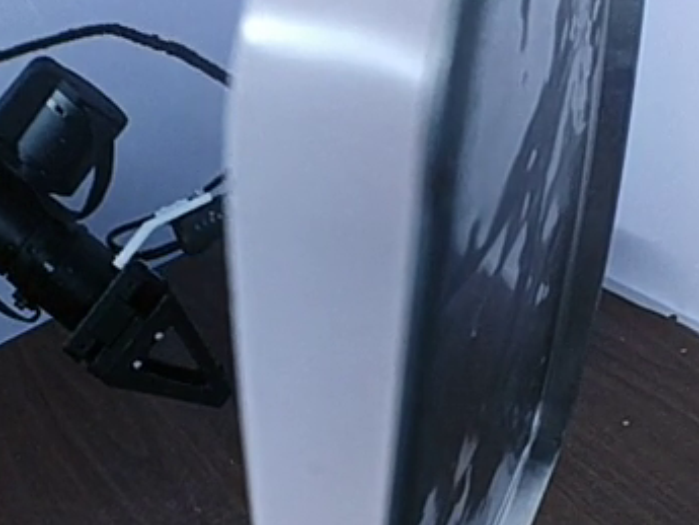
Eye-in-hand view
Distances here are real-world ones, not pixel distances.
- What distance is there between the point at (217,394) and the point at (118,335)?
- ~7.8 centimeters
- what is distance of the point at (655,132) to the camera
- ~55.7 centimeters
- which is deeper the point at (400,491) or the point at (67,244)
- The point at (67,244)
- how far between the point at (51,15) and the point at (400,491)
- ~70.8 centimeters
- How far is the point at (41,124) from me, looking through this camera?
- ~35.1 centimeters
